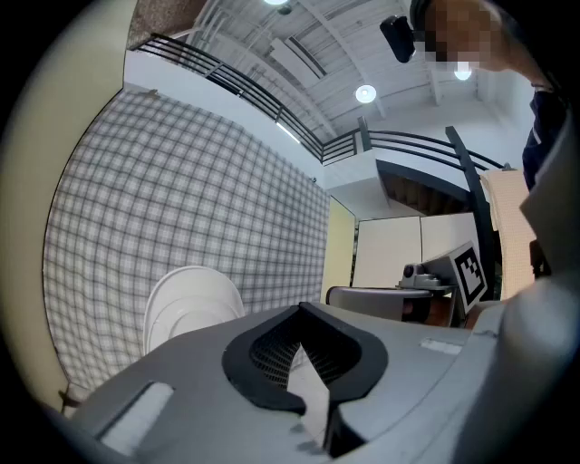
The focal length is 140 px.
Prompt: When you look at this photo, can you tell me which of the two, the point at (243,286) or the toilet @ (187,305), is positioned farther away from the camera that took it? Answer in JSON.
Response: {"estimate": "point at (243,286)"}

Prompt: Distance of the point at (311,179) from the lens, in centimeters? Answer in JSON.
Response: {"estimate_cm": 118.2}

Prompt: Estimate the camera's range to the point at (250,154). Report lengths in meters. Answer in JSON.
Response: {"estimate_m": 0.756}

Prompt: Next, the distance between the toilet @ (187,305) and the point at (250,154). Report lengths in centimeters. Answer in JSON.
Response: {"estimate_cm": 82.8}

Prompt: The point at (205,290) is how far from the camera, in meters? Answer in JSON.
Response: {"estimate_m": 0.384}

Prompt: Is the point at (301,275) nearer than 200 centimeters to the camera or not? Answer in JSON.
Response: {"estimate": true}

